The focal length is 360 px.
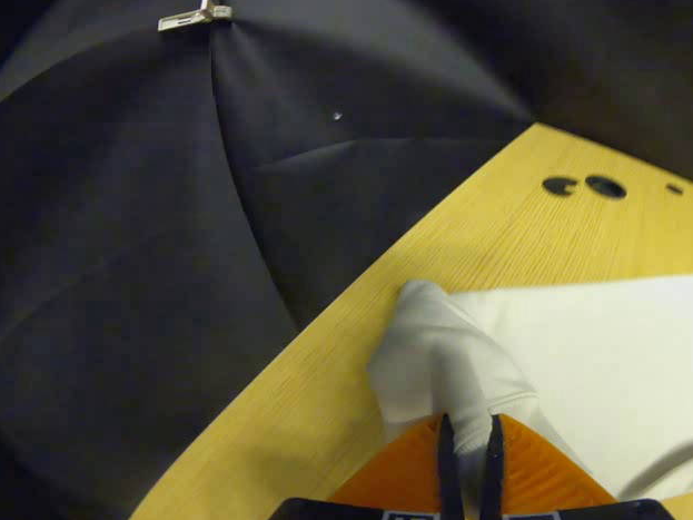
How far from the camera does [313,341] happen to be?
0.240 metres

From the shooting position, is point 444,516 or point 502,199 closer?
point 444,516

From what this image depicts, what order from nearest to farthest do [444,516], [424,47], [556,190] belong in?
[444,516]
[556,190]
[424,47]

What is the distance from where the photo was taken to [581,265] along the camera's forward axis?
0.257 m

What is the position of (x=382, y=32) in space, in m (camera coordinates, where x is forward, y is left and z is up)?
(0.401, -0.016, 0.351)

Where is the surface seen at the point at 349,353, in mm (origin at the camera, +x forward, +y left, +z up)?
(227, 0, -68)

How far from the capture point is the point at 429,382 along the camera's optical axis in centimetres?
14.9

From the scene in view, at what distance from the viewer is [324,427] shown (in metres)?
0.190

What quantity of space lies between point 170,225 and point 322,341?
354 millimetres

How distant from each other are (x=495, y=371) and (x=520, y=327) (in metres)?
0.082

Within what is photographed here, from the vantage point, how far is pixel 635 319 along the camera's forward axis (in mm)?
193

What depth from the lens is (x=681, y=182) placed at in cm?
32.0

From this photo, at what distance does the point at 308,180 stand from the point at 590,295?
1.424ft

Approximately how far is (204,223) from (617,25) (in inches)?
23.97

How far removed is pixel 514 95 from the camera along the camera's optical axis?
42.3cm

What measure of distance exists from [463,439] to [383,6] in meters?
0.535

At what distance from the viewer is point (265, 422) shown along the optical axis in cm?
19.6

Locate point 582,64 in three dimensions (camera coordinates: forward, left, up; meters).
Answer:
(0.310, -0.266, 0.290)

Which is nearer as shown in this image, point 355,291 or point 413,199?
point 355,291

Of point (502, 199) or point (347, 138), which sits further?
point (347, 138)

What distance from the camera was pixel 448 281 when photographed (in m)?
0.271

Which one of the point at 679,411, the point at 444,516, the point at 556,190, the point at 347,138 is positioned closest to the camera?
the point at 444,516

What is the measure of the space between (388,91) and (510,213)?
0.286m
